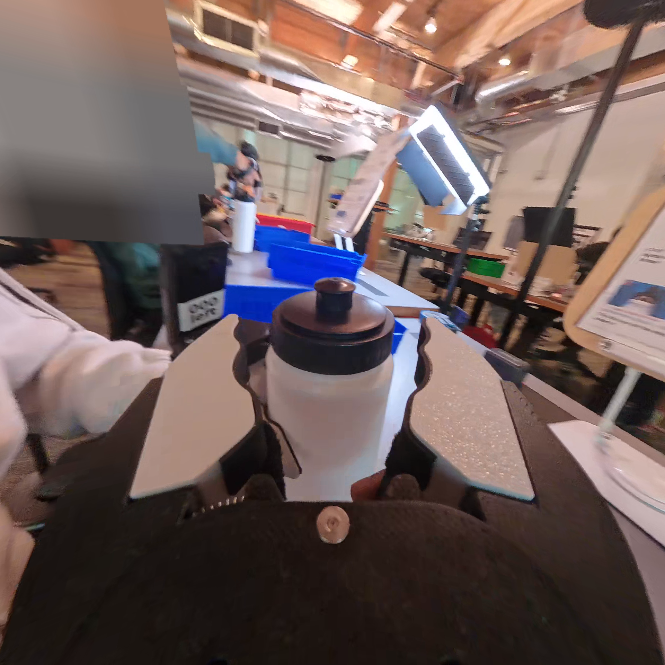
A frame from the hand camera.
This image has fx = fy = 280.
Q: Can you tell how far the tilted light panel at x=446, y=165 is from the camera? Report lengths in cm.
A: 74.1 centimetres
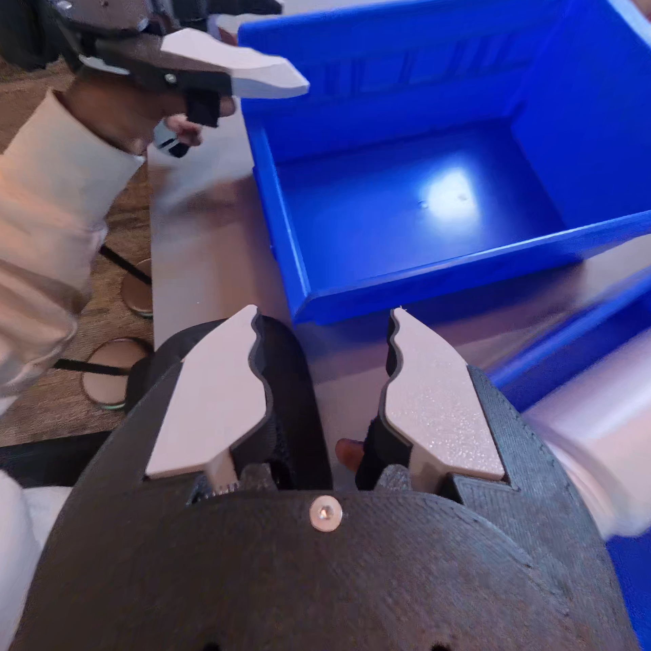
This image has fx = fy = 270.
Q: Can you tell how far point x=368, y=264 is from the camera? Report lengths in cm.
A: 25.4 centimetres
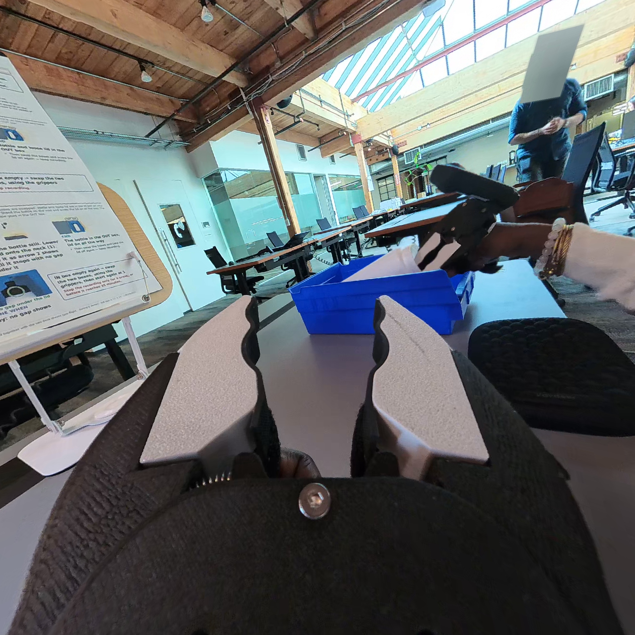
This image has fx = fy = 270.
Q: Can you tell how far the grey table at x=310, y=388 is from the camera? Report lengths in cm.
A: 35.7 centimetres
